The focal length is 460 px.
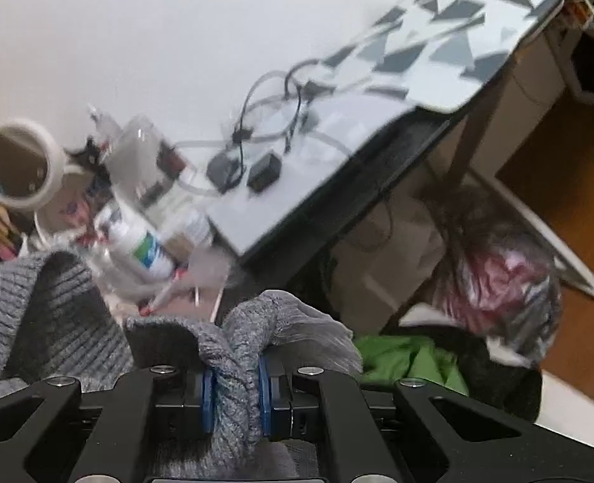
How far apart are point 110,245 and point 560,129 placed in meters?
1.617

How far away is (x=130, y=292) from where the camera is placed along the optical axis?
3.018ft

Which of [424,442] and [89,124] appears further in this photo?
[89,124]

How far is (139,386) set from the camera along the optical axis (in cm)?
8.6

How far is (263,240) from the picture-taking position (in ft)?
2.369

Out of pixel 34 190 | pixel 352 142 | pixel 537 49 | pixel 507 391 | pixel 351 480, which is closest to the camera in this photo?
pixel 351 480

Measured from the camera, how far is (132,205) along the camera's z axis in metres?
1.017

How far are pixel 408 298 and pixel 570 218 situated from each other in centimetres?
65.8

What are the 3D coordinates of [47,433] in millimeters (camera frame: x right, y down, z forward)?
(-41, 33, 67)

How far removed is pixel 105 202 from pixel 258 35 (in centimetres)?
58.6

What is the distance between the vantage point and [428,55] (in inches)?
34.36

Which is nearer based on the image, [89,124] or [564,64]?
[89,124]

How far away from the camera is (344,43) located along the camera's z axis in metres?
1.236

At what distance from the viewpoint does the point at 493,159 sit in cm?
160.3

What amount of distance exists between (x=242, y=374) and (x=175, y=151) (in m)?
1.002

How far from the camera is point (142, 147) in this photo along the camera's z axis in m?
1.006

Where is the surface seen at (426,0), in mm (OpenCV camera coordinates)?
(373, -651, 1142)

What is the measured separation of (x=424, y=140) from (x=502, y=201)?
2.042 ft

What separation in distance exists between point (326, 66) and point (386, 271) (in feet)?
1.907

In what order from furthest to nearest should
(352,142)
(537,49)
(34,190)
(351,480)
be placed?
1. (537,49)
2. (34,190)
3. (352,142)
4. (351,480)

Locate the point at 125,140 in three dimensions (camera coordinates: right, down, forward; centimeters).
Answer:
(-37.8, -22.5, 98.1)

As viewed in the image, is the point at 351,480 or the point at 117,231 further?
the point at 117,231

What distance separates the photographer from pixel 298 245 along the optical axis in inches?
28.37
